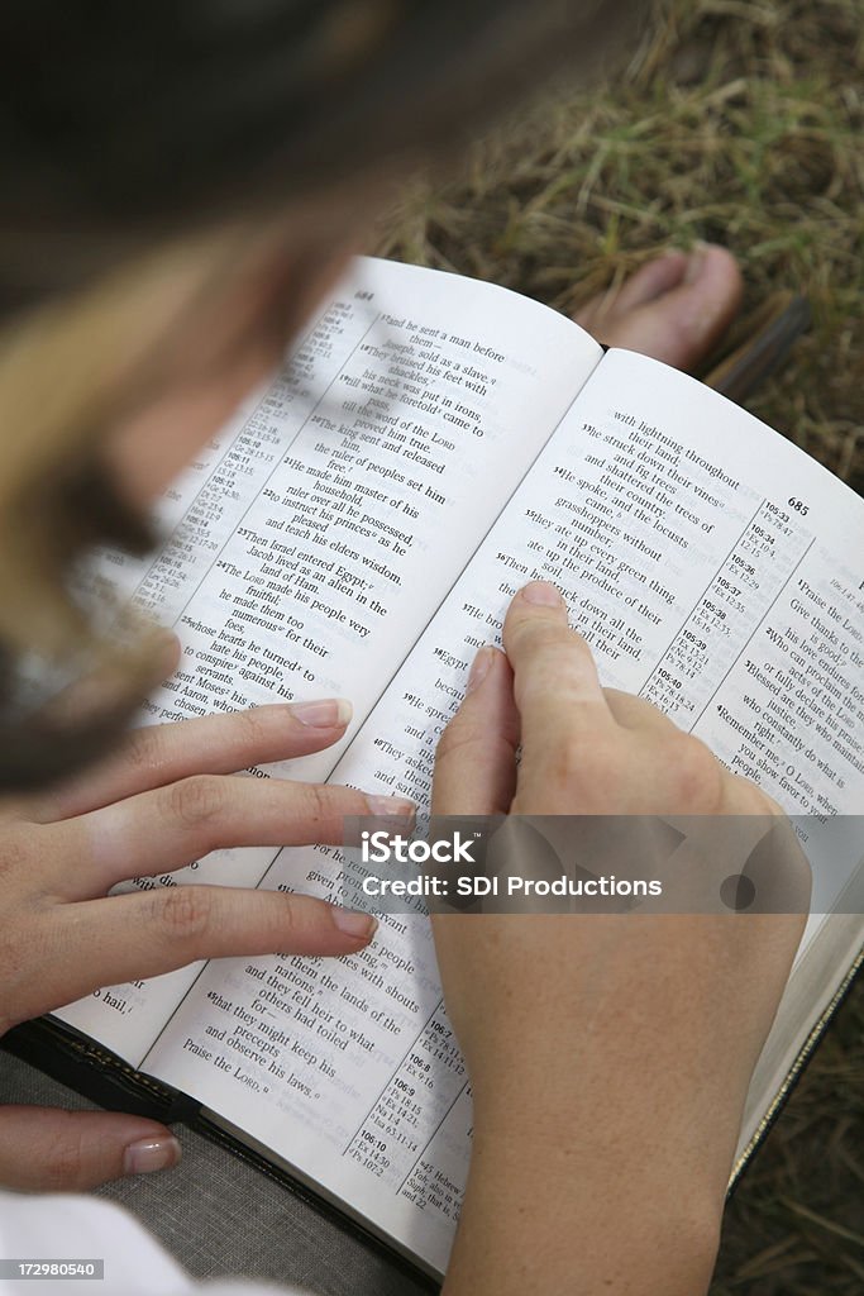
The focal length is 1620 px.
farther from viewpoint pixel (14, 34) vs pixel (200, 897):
pixel (200, 897)
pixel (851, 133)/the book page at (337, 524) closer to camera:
the book page at (337, 524)
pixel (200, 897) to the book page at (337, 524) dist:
9.4 cm
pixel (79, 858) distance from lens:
35.0 cm
